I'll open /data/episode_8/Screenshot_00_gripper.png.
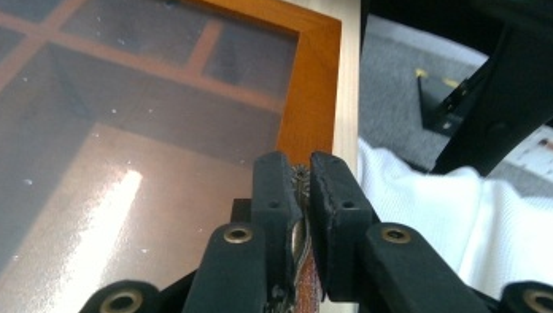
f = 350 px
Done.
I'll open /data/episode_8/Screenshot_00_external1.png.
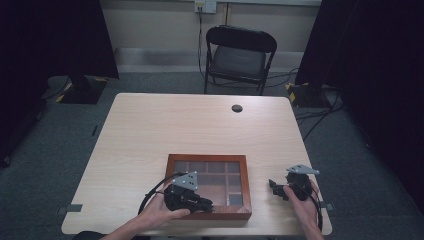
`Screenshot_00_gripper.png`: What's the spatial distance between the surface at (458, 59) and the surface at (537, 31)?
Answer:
179.4 cm
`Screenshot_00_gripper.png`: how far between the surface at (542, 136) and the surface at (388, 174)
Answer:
133.3 cm
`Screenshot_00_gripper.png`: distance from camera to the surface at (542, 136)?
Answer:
128.4 cm
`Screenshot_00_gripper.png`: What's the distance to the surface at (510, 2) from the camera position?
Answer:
27.4 cm
